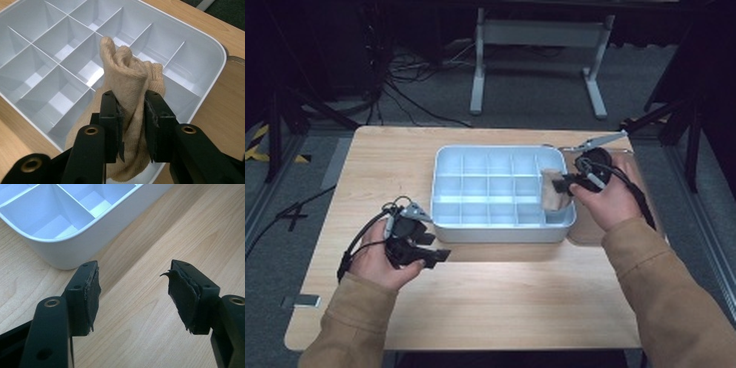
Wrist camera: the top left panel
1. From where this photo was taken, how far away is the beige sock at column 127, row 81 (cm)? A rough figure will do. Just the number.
8
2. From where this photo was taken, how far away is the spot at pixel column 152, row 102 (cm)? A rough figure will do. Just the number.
9
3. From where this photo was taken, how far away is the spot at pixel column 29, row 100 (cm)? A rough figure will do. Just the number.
23
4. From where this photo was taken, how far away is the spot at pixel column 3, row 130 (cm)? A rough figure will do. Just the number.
25
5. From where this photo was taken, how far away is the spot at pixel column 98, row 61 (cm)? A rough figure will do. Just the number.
30
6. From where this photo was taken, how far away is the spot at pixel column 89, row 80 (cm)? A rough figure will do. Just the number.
29
